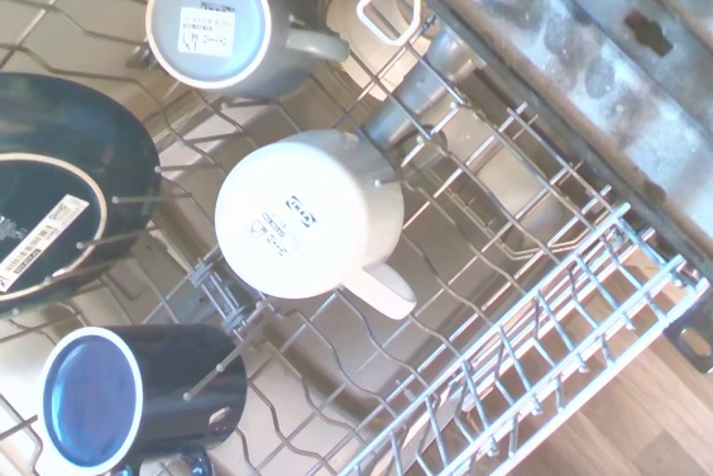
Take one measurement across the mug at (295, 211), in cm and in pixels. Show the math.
True size: about 11.1 cm
Edges: (219, 197), (401, 231)
Size in the image = sqrt((401 - 219)^2 + (231 - 197)^2) = 185 px
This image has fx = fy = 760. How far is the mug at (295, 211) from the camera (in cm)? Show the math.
Depth = focal length * true size / size in the image = 760 * 11.1 / 185 = 45.6 cm
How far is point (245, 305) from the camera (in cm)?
55.7
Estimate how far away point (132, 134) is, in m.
0.532
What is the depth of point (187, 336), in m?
0.505
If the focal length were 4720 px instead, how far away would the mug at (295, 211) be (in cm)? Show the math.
Depth = focal length * true size / size in the image = 4720 * 11.1 / 185 = 283.2 cm
